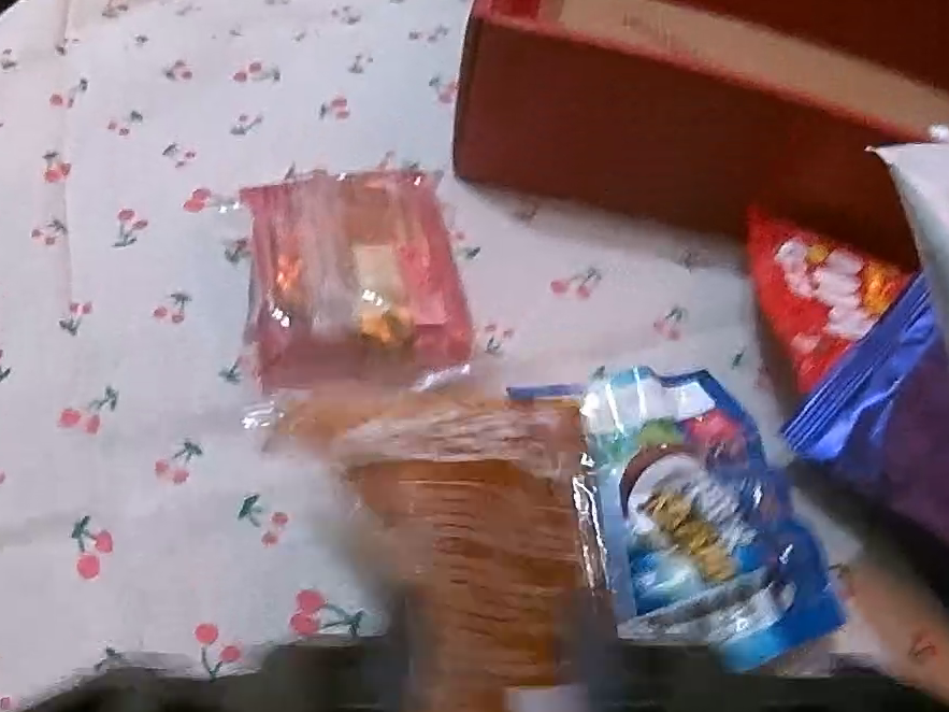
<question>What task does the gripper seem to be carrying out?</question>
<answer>It seems to be picking up or moving packaged snacks on a table near an open box.</answer>
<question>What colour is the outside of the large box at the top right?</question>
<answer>The outside of the box is dark red.</answer>
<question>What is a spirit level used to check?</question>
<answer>A spirit level is used to check whether a surface is perfectly horizontal or vertical.</answer>
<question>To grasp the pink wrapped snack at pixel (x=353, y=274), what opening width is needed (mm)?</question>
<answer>61</answer>
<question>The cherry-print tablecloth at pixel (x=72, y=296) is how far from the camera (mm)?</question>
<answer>230</answer>
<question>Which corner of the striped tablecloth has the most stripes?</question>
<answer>It isn't striped; it has a cherry print.</answer>
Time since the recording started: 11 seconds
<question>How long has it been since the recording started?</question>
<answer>11 seconds</answer>
